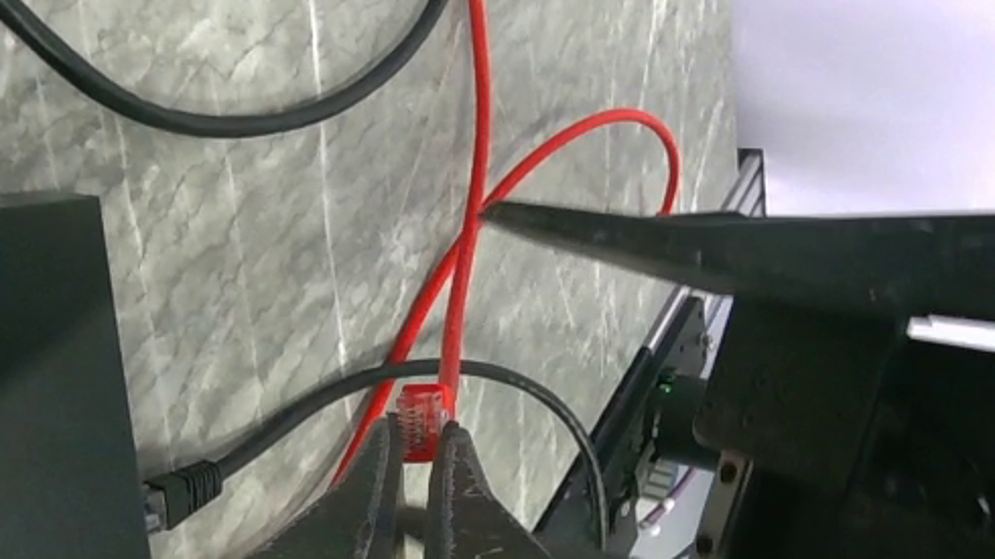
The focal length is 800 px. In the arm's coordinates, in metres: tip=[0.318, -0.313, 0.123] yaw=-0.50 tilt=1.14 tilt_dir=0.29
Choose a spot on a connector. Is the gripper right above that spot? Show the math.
Connector: pixel (183, 490)
Going straight down, the gripper lands at: (95, 370)
Offset right in the picture ≈ 0.017 m
Offset up in the picture ≈ -0.035 m
Picture right, in the arm's axes = (cos(yaw), sin(yaw)) = (cos(-0.50), sin(-0.50)) = (0.878, -0.479)
Picture up, in the arm's axes = (-sin(yaw), cos(yaw)) = (0.479, 0.878)
Move = offset right · picture right + offset up · picture up = 0.017 · (0.878, -0.479) + (-0.035) · (0.479, 0.878) = (-0.002, -0.039) m
Target = tip + move = (0.318, -0.313) + (-0.002, -0.039) = (0.316, -0.352) m
Length of the move = √((-0.002)² + (-0.039)²) = 0.039 m
Lined up (within 0.02 m)? 0.039 ≥ 0.02, so no
